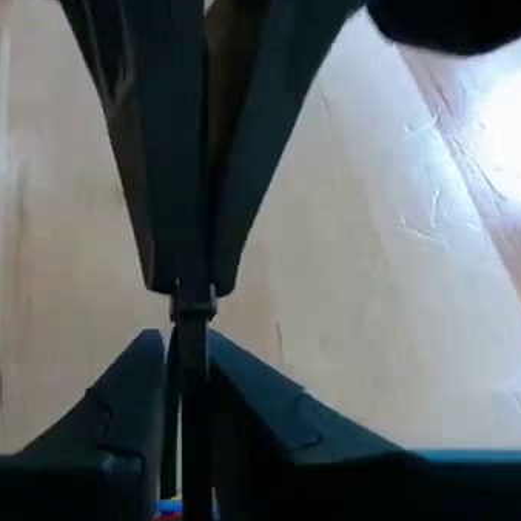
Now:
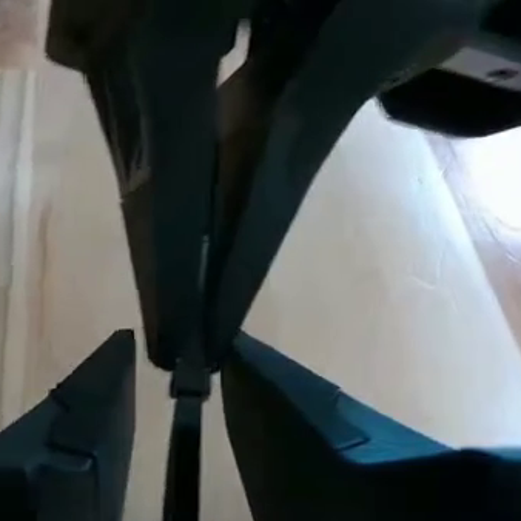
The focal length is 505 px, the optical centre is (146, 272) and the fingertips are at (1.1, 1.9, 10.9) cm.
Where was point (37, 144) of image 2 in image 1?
[12, 106]
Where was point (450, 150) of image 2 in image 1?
[441, 96]
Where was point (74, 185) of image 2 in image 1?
[53, 151]
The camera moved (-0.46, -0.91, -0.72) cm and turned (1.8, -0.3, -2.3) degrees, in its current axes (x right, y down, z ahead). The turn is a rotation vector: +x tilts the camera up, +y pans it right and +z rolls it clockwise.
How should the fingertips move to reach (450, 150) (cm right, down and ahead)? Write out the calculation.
In image 1: (441, 96)
Lens distortion: small
Corrected for the turn = (441, 96) rotated by (-1.8, 0.3, 2.3) degrees = (448, 125)
Shift in y = 125 - 150 = -25 px
Pixels from centre = 125 - 272 = -147 px
Depth = (focal length · move down - pixels from centre · move ahead) / shift = (505 · (-0.91) - (-147) · (-0.72)) / (-25) = (-459.55 - 105.84) / (-25) = -565.39 / (-25) = 22.6 cm
Right of the camera ≈ 13.8 cm
Down from the camera ≈ -5.5 cm
From the fingertips = (right, down, depth) - fingertips = (13.8, -5.5, 22.6) - (1.1, 1.9, 10.9) = (12.7, -7.4, 11.7) cm
Between the fingers? no
